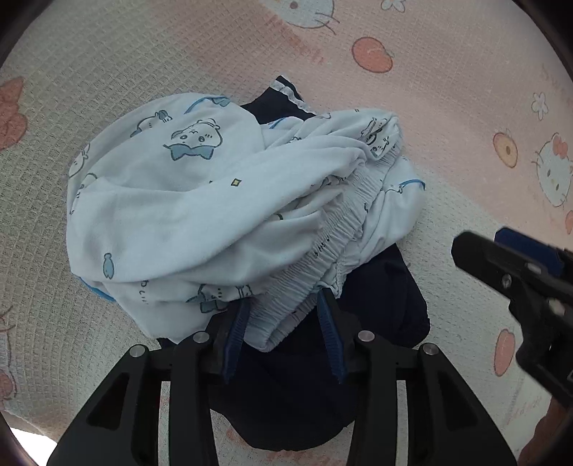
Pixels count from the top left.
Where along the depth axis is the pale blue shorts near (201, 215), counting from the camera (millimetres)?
91mm
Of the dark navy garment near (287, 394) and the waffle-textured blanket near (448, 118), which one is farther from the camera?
The waffle-textured blanket
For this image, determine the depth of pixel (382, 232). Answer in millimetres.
120mm
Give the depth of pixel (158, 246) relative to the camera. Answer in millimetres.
84mm
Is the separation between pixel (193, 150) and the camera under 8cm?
No
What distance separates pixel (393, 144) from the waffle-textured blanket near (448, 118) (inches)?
7.4in
